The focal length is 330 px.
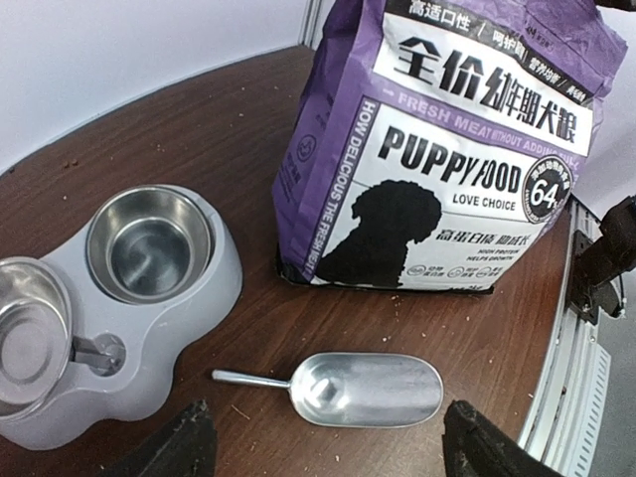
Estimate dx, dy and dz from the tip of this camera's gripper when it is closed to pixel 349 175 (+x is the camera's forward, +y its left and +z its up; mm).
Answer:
(117, -13, 100)

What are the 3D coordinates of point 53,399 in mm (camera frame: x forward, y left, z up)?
(164, 193, -106)

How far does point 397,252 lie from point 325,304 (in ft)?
0.324

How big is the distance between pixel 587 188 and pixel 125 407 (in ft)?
2.690

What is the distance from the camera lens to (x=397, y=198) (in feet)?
0.720

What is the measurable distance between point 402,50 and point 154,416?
0.313 meters

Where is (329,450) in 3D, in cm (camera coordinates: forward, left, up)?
(24.1, -0.2, -16.6)

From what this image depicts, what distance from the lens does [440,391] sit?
9.00 inches

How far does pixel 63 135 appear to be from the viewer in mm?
377

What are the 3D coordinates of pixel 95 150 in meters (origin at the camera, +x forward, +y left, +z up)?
(0.372, 0.318, 0.136)

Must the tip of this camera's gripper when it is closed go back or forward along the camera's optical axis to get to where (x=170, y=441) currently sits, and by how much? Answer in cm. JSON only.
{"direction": "back", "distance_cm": 2.7}

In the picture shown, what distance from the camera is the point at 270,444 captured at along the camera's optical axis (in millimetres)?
235

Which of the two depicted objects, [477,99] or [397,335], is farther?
[397,335]

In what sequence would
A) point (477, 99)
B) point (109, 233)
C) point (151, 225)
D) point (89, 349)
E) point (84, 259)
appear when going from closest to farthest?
point (477, 99) < point (89, 349) < point (84, 259) < point (109, 233) < point (151, 225)

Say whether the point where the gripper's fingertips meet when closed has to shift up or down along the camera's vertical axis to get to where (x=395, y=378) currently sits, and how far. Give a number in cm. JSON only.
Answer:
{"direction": "down", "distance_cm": 4.3}

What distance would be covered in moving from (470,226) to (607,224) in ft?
1.074

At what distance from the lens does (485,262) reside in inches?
10.87

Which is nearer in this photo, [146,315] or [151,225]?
[146,315]

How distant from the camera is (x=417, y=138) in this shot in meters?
0.192

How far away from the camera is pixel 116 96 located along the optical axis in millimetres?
441

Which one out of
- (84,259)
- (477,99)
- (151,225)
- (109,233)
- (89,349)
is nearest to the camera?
(477,99)

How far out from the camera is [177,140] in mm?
412

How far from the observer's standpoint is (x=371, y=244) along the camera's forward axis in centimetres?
25.1

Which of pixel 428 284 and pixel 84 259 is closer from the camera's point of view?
pixel 84 259

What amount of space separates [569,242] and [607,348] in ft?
0.653

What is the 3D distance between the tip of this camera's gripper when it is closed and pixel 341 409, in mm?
155

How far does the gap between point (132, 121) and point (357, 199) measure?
1.315 ft
